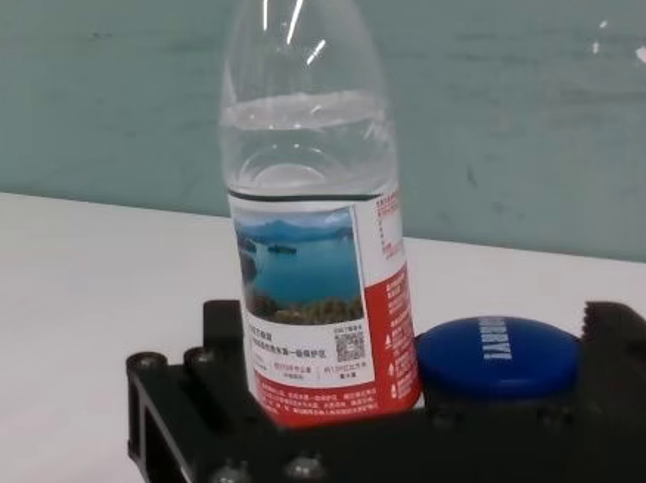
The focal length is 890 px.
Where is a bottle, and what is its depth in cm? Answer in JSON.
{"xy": [306, 120], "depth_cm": 29.8}
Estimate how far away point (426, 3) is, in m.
0.581
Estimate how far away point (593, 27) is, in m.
0.519
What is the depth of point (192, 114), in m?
0.745
